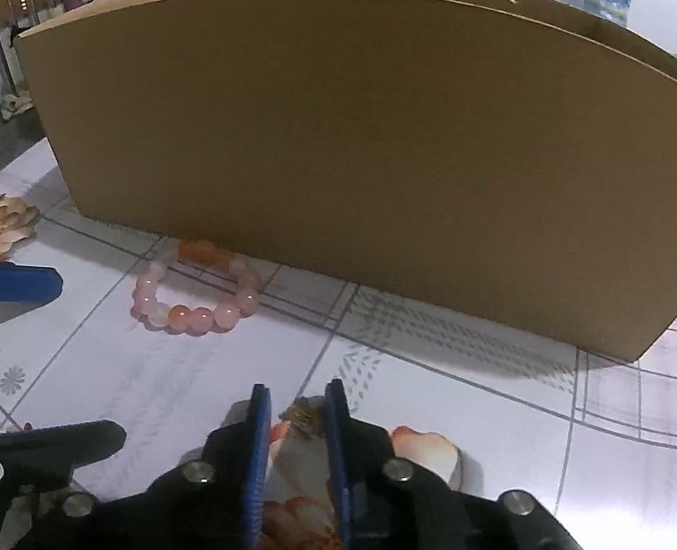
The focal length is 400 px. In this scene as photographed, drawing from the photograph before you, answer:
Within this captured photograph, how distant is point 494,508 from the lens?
0.222 feet

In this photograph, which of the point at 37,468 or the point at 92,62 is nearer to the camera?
the point at 37,468

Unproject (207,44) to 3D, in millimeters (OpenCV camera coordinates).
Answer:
(-35, -66, 94)

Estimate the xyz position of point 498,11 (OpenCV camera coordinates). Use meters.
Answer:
(0.037, -0.059, 0.069)

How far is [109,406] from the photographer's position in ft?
0.39

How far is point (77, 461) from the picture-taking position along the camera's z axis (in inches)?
3.68

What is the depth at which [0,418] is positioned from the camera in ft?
0.35

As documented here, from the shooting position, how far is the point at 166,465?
0.11m

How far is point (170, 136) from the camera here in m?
0.12

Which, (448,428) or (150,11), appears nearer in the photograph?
(150,11)

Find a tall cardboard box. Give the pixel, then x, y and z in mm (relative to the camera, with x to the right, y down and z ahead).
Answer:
(396, 150), at (16, -34, 105)

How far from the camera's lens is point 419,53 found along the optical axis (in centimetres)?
8.3

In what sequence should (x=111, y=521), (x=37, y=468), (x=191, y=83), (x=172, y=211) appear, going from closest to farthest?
(x=111, y=521), (x=37, y=468), (x=191, y=83), (x=172, y=211)

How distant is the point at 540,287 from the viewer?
122 mm

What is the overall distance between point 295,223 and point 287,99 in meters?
0.05

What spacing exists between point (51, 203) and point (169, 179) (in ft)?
0.42

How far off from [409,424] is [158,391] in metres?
0.09

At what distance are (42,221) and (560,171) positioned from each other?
0.26m
